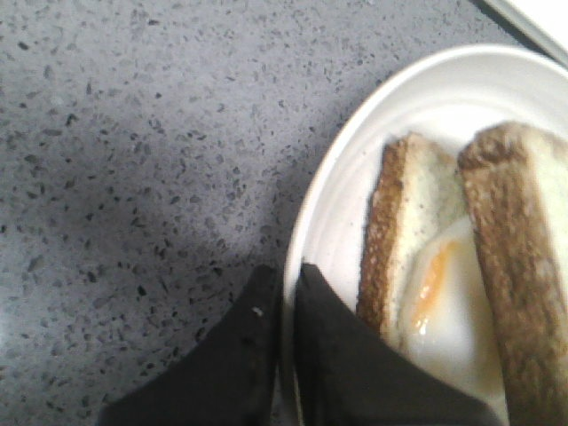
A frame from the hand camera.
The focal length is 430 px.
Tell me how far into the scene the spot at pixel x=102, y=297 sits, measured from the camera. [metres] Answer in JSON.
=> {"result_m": 0.112}
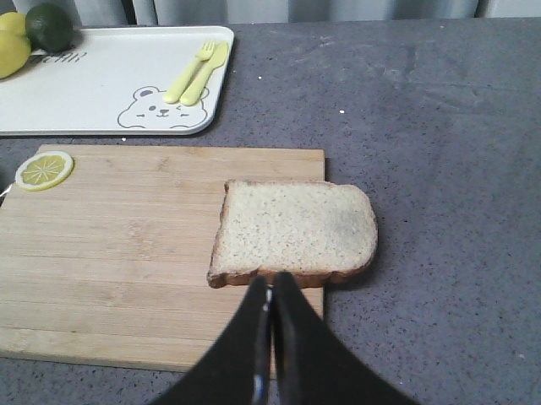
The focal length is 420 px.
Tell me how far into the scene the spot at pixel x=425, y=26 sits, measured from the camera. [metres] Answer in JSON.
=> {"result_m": 0.653}
